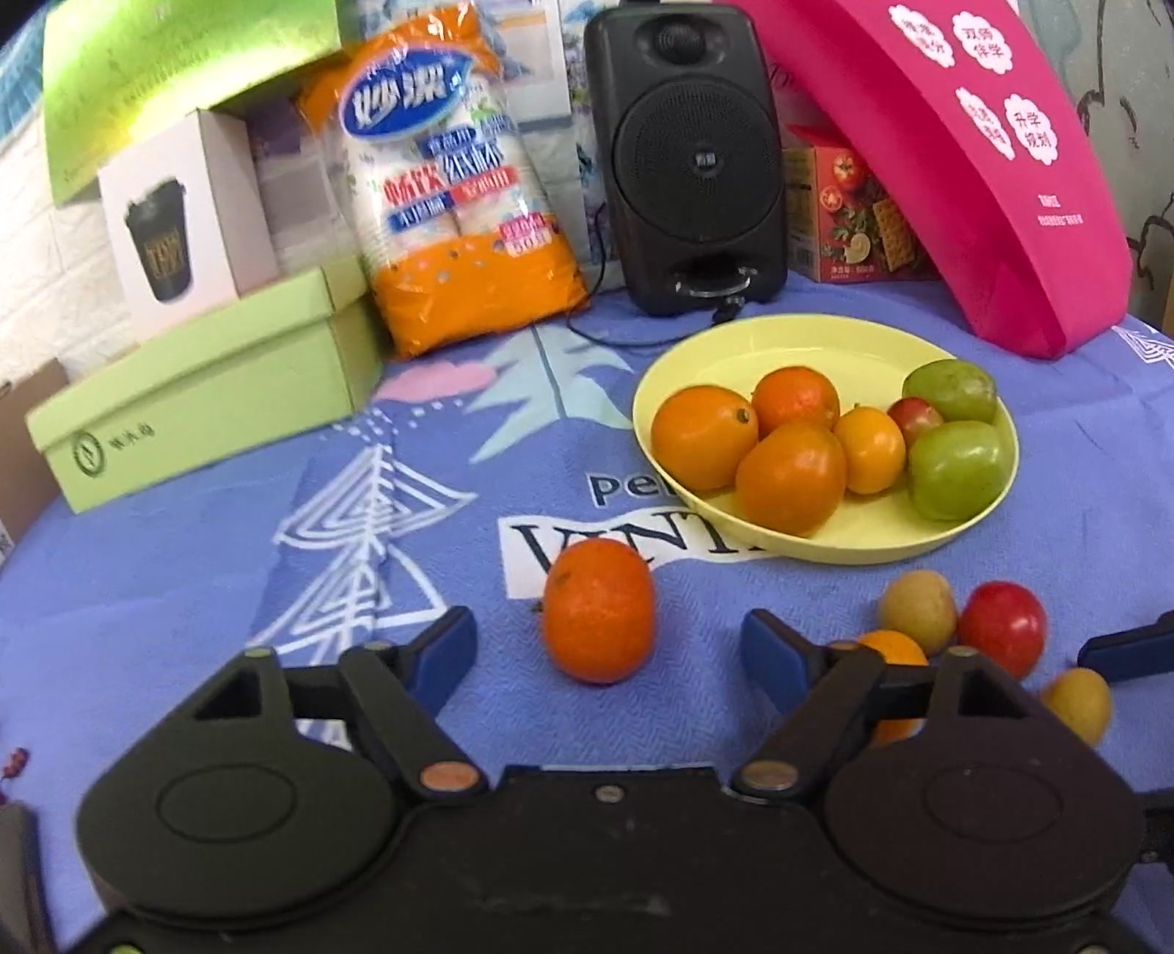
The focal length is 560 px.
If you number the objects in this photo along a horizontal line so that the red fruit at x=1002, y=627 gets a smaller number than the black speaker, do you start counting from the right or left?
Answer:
Right.
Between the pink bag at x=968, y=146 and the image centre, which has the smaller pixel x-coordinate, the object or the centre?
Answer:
The centre.
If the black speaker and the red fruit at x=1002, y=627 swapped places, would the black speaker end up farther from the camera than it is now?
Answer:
No.
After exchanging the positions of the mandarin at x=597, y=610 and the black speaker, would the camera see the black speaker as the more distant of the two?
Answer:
No.
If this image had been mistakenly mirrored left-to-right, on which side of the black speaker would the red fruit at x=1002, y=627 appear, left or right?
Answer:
Left.
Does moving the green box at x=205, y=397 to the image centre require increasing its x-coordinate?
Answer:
Yes.
